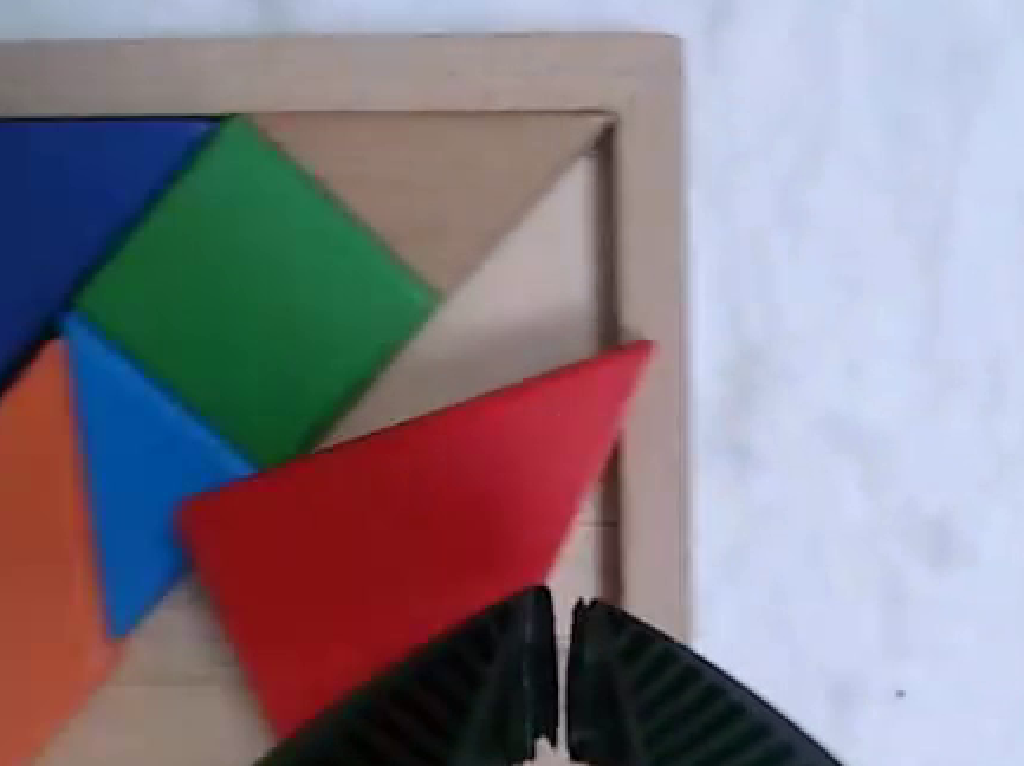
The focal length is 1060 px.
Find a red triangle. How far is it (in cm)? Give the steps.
Position in the image: (339, 559)
Edges: (224, 622), (613, 438)
Size in the image = √((613 - 224)² + (622 - 438)²) = 430 px
True size ≈ 6.3 cm
Depth = focal length · true size / size in the image = 1060 · 6.3 / 430 = 15.5 cm
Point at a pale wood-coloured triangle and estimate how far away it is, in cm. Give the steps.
Position in the image: (443, 183)
Edges: (431, 114), (431, 282)
Size in the image = 282 - 114 = 168 px
True size ≈ 2.3 cm
Depth = focal length · true size / size in the image = 1060 · 2.3 / 168 = 14.5 cm
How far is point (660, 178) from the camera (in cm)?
14.8
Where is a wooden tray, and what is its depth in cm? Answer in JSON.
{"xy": [585, 275], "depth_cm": 15.1}
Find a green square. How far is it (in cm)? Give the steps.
Position in the image: (254, 299)
Edges: (154, 208), (362, 391)
Size in the image = √((362 - 154)² + (391 - 208)²) = 277 px
True size ≈ 3.7 cm
Depth = focal length · true size / size in the image = 1060 · 3.7 / 277 = 14.2 cm
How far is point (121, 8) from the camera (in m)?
0.14
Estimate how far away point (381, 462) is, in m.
0.15
